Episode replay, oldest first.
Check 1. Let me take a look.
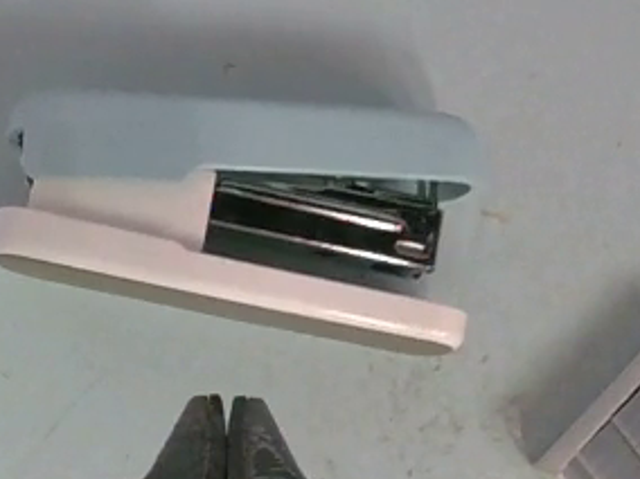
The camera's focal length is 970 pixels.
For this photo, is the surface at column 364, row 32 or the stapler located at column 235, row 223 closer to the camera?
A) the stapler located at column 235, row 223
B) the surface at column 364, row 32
A)

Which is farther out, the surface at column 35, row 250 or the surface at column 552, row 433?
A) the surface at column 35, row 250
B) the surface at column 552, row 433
B)

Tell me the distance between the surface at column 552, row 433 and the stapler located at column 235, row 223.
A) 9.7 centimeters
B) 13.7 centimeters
A)

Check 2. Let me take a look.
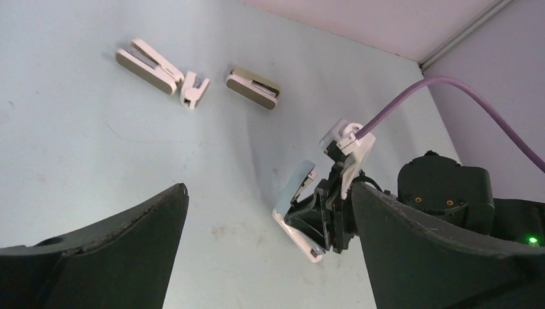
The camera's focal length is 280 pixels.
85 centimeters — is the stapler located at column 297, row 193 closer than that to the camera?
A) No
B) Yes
B)

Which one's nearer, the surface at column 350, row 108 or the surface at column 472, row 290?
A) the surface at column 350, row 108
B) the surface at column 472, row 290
B)

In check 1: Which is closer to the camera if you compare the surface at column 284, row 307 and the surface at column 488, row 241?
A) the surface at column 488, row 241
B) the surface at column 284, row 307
B)

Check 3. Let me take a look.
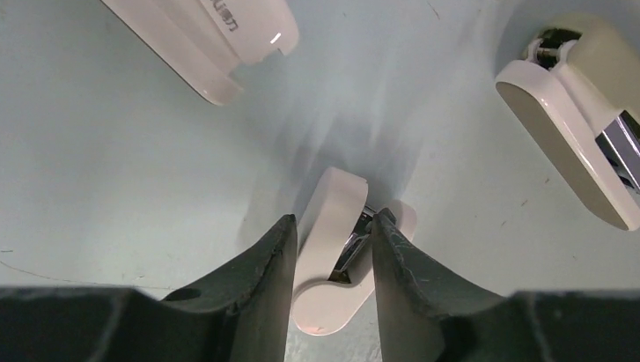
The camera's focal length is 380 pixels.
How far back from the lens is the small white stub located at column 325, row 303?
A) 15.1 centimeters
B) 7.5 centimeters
A)

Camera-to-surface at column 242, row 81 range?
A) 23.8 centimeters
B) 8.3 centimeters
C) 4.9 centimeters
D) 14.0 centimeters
D)

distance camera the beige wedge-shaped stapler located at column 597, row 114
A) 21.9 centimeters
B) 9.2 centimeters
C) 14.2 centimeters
C)

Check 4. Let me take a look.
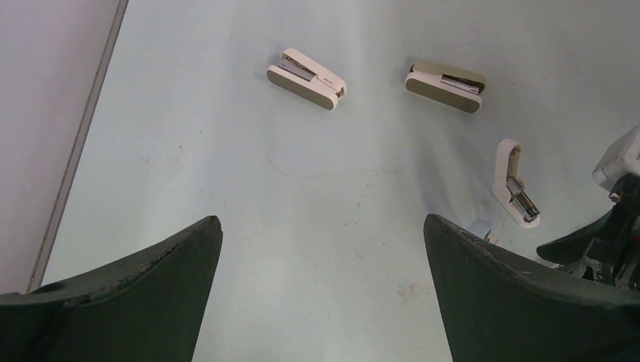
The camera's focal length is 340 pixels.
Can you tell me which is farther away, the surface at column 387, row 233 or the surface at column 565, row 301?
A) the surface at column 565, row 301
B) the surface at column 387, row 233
B)

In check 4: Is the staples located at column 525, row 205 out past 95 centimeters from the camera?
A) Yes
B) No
B)

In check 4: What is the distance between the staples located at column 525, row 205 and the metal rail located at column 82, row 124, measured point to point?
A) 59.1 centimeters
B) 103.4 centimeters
A)

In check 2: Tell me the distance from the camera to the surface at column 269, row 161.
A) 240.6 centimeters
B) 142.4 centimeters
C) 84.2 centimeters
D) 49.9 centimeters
D)

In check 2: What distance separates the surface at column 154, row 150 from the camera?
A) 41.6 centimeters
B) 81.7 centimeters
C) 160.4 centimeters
A)

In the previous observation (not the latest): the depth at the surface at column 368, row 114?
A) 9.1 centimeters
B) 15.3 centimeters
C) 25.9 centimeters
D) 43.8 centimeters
B)

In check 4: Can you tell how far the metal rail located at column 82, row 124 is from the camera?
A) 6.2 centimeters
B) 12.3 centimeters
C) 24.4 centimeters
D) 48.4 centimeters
D)

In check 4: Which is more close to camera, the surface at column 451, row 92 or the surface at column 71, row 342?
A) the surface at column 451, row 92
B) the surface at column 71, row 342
B)

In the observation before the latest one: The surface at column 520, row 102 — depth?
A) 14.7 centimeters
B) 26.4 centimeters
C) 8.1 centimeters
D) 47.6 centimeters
A)

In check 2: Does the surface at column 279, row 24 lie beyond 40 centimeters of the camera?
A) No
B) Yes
B)

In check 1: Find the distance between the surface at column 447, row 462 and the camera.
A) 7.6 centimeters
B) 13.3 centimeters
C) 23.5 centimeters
C)

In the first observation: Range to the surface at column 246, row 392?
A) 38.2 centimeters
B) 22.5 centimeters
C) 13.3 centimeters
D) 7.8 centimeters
B)

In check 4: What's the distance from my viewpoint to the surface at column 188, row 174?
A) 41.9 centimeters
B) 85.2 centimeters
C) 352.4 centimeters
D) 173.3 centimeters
A)

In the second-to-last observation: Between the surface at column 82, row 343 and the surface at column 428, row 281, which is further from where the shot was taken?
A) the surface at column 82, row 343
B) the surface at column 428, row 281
B)

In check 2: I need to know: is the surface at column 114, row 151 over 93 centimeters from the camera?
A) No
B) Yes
A)

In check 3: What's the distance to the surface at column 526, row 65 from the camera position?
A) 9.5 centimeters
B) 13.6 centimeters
B)

